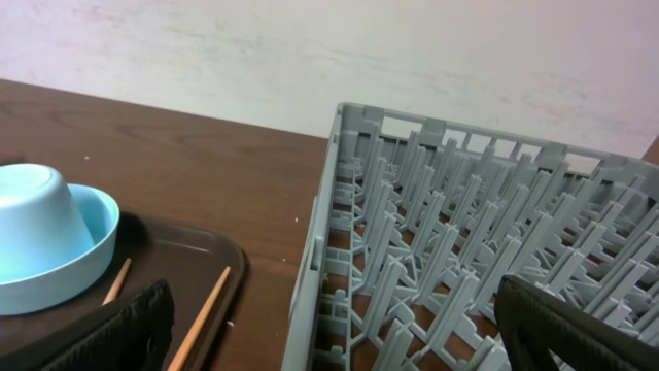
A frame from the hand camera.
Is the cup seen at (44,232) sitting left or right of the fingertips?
left
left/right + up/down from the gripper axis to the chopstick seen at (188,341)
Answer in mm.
101 mm left, 134 mm down
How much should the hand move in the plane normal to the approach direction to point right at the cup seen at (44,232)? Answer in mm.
200 mm left, 57 mm down
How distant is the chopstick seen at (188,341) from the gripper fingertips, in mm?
roughly 195 mm
